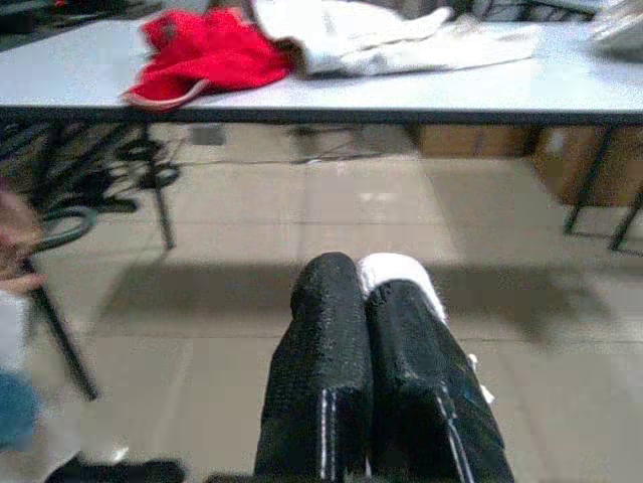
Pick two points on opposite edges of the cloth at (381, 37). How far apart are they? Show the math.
Real size: about 47.9 cm
Edge pixels: (267, 35), (536, 42)
Size in the image = sqrt((536 - 267)^2 + (42 - 35)^2) = 269 px
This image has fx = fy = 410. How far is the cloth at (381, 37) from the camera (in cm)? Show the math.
Distance = focal length * real size / size in the image = 410 * 47.9 / 269 = 73.0 cm
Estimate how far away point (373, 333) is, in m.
0.069
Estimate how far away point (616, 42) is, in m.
0.690
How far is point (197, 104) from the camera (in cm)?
50.4
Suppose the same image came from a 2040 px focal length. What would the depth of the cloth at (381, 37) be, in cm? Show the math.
Distance = focal length * real size / size in the image = 2040 * 47.9 / 269 = 363.3 cm
